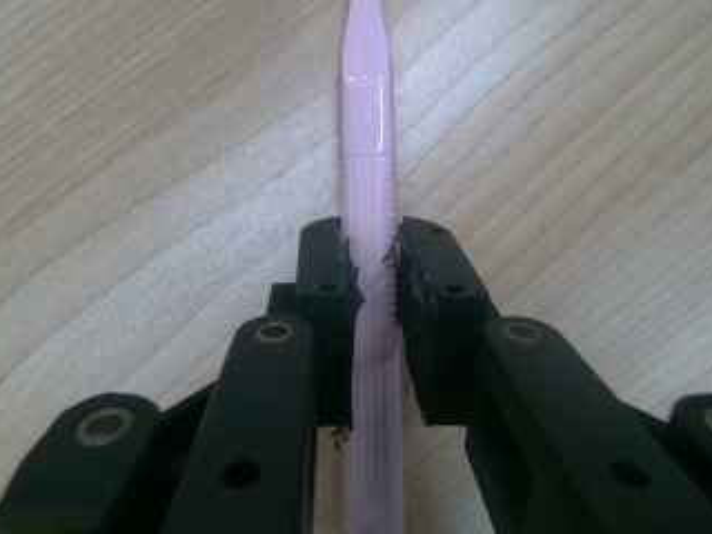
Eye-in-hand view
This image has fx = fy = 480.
The estimated distance from the surface at 119,270 to the pink toothbrush at 366,134 is 6.6 centimetres.
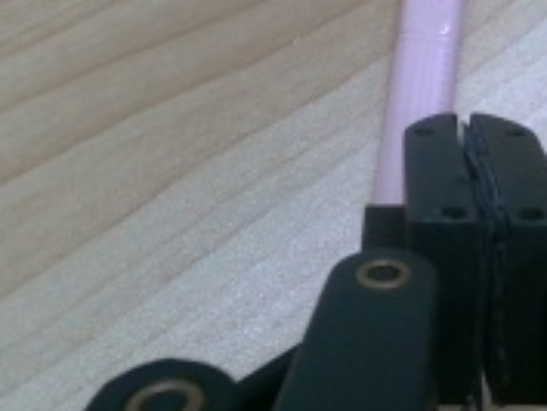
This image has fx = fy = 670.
The estimated distance from the pink toothbrush at 431,10 to the surface at 224,4 is 4.3 centimetres.
